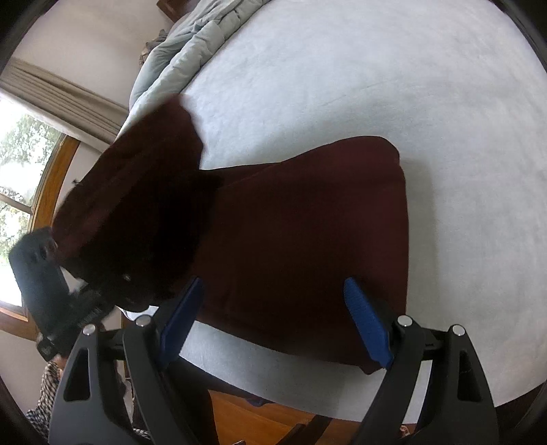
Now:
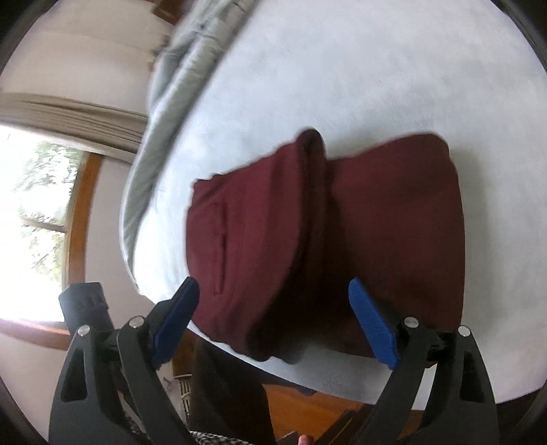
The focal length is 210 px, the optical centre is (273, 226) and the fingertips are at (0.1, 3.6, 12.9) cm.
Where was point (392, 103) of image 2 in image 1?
[351, 116]
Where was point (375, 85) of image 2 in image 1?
[340, 99]
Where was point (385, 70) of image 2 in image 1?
[352, 86]
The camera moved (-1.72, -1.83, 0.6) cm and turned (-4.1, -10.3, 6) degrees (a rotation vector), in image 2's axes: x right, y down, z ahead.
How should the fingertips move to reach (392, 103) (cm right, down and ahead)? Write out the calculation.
Match in image 1: (351, 116)
Lens distortion: too large to triangulate
Estimated depth: about 16.3 cm
Right of the camera: about 12.1 cm
Down from the camera: about -12.6 cm
From the fingertips = (right, down, depth) - fingertips = (12.1, -12.6, 16.3) - (0.1, 3.6, 12.9) = (12.0, -16.2, 3.4) cm
Between the fingers? no
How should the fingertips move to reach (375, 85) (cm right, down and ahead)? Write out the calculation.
Match in image 1: (340, 99)
Lens distortion: too large to triangulate
Estimated depth: about 17.8 cm
Right of the camera: about 11.5 cm
Down from the camera: about -16.0 cm
From the fingertips = (right, down, depth) - fingertips = (11.5, -16.0, 17.8) - (0.1, 3.6, 12.9) = (11.4, -19.6, 4.9) cm
Between the fingers? no
